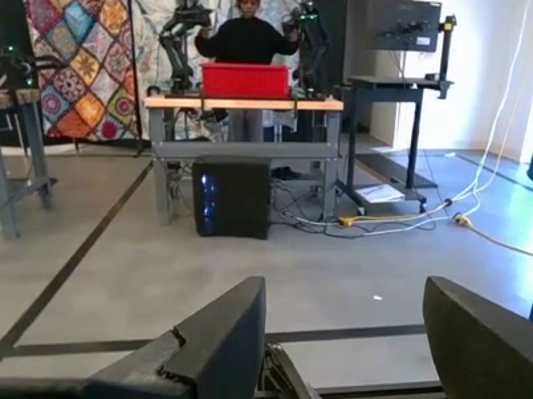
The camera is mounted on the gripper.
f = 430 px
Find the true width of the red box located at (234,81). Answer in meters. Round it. ~0.20 m
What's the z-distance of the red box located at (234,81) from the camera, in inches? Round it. ~104 in
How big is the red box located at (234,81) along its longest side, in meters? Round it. ~0.52 m
